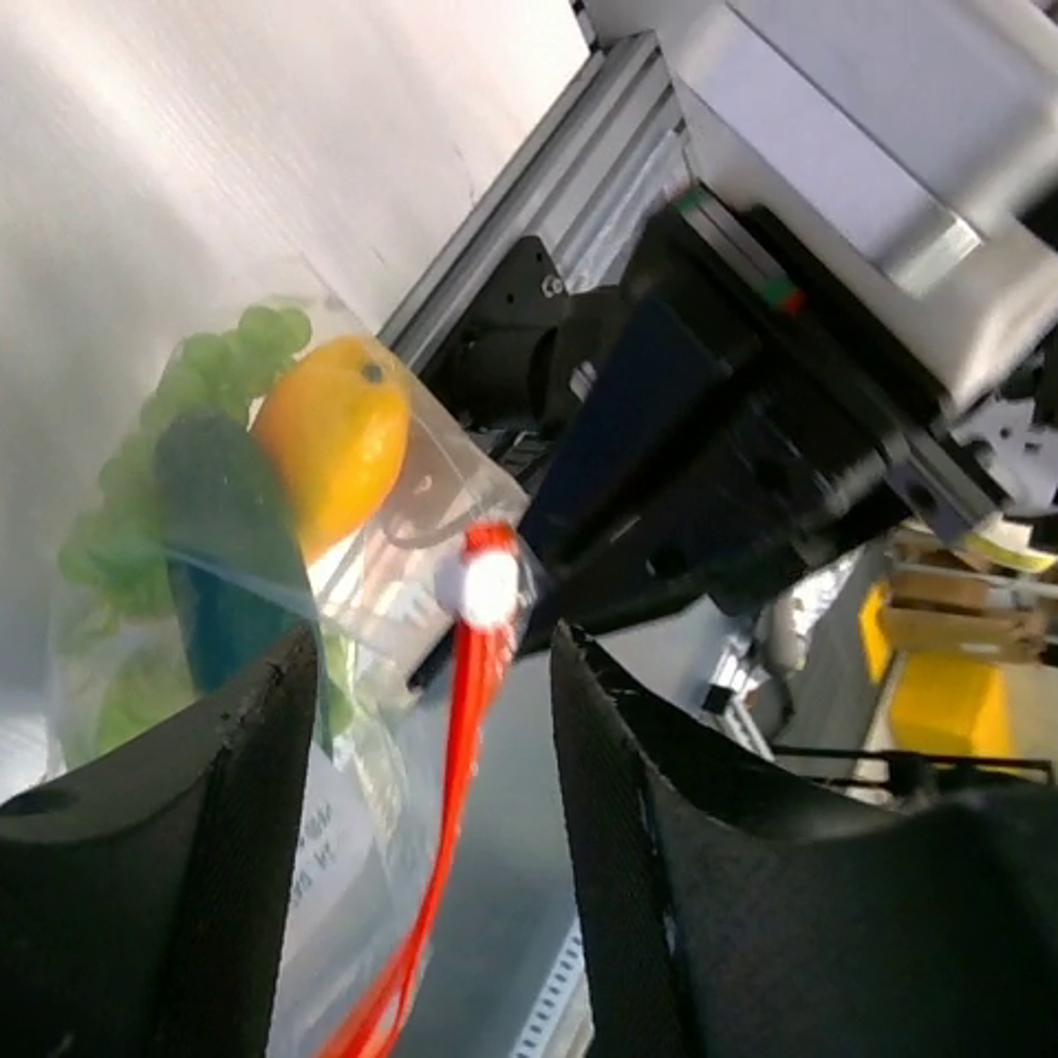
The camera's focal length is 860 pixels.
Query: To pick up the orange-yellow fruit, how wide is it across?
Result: roughly 5 centimeters
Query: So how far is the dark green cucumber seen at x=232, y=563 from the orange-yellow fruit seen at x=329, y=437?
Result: Roughly 6 centimeters in a straight line.
